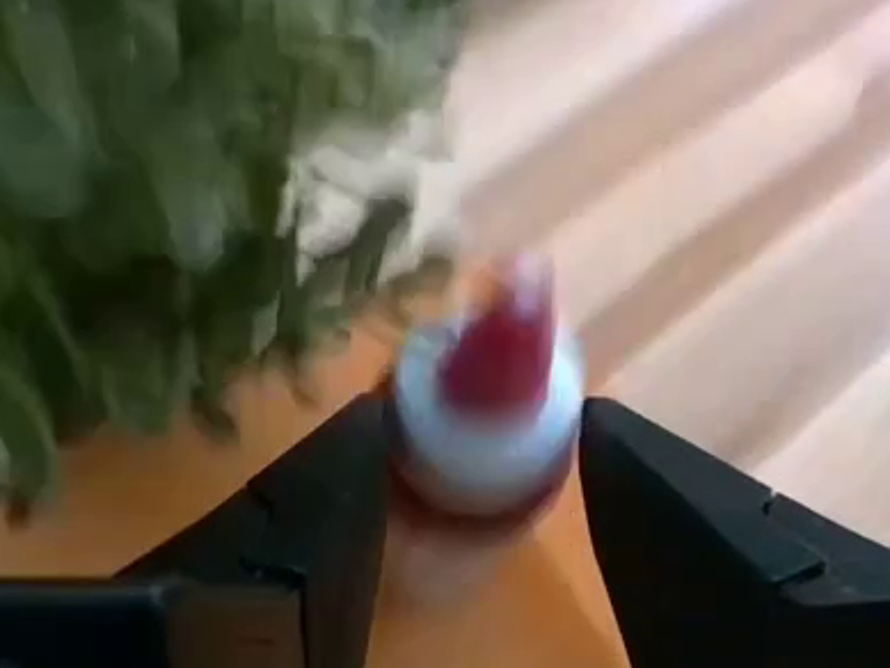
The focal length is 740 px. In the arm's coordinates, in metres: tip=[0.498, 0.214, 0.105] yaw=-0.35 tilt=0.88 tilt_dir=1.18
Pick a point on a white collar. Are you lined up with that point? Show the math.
White collar: pixel (479, 458)
Going straight down, the gripper lands at: (497, 435)
Gap right in the image ≈ -0.004 m
Gap up in the image ≈ -0.006 m
Image right, in the arm's axes = (cos(yaw), sin(yaw)) = (cos(-0.35), sin(-0.35)) = (0.939, -0.343)
Image up, in the arm's axes = (-sin(yaw), cos(yaw)) = (0.343, 0.939)
Move = gap right × image right + gap up × image up = -0.004 × (0.939, -0.343) + (-0.006) × (0.343, 0.939) = (-0.006, -0.004) m
New position = tip + move = (0.498, 0.214) + (-0.006, -0.004) = (0.492, 0.210) m
Length of the move = √((-0.006)² + (-0.004)²) = 0.007 m
Lined up (within 0.02 m)? 0.007 < 0.02, so yes
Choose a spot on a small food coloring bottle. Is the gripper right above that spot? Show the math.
Small food coloring bottle: pixel (479, 403)
Going straight down, the gripper lands at: (497, 435)
Gap right in the image ≈ -0.005 m
Gap up in the image ≈ -0.001 m
Image right, in the arm's axes = (cos(yaw), sin(yaw)) = (cos(-0.35), sin(-0.35)) = (0.939, -0.343)
Image up, in the arm's axes = (-sin(yaw), cos(yaw)) = (0.343, 0.939)
Move = gap right × image right + gap up × image up = -0.005 × (0.939, -0.343) + (-0.001) × (0.343, 0.939) = (-0.005, 0.001) m
New position = tip + move = (0.498, 0.214) + (-0.005, 0.001) = (0.493, 0.215) m
Length of the move = √((-0.005)² + 0.001²) = 0.005 m
Lined up (within 0.02 m)? 0.005 < 0.02, so yes
